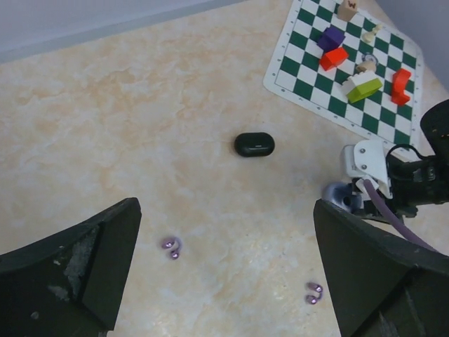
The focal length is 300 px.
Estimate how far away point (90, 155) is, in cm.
42.0
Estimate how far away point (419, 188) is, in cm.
36.8
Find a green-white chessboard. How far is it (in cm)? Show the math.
Position in the image: (382, 121)
Edges: (281, 34), (420, 101)
Apparent size = √((420 − 281)² + (101 − 34)²) = 154 px
True size ≈ 33.5 cm
Depth = focal length × true size / apparent size = 300 × 33.5 / 154 = 65.3 cm
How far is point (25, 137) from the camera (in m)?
0.405
